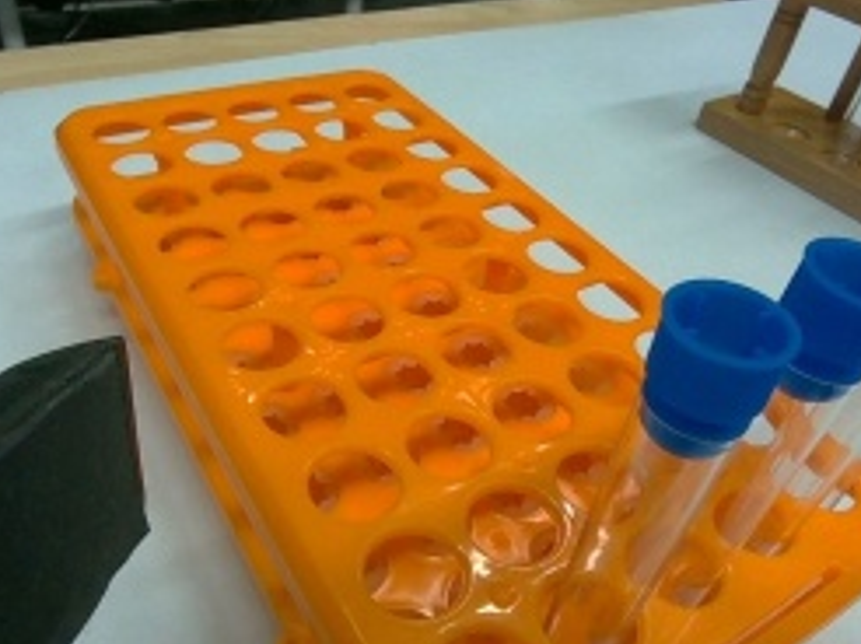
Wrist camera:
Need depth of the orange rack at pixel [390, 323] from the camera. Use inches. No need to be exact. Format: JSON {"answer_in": 7}
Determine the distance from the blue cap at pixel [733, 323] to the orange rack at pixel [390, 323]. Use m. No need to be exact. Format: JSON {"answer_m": 0.10}
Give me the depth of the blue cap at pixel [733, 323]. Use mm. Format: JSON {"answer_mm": 97}
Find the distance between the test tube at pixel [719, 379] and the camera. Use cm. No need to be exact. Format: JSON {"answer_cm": 9}
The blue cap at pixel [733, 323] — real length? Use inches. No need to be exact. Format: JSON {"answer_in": 1}
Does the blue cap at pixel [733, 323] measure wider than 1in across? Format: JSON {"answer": false}
